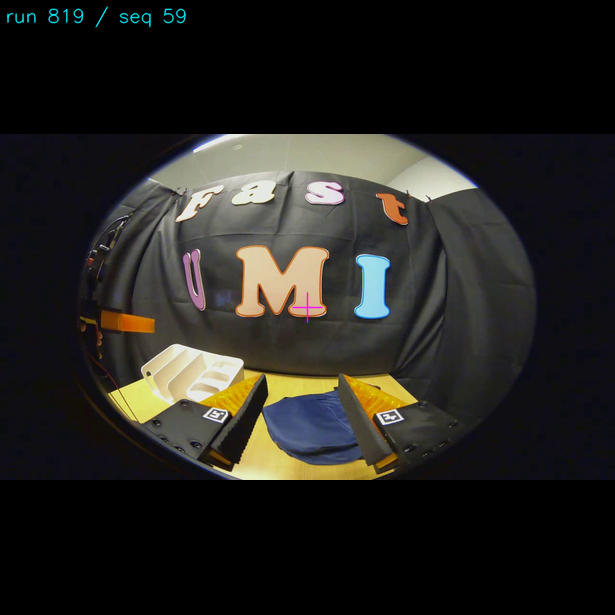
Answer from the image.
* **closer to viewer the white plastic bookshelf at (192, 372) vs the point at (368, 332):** The white plastic bookshelf at (192, 372).
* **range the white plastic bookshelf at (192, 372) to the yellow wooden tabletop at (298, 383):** 16.2in.
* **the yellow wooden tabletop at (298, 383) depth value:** 22.5in.
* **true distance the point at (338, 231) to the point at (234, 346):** 28.2in.
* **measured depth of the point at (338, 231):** 22.3in.
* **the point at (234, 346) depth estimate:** 23.2in.
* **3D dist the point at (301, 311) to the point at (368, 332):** 11.7in.
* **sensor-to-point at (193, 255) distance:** 20.6in.
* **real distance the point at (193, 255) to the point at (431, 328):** 49.0in.
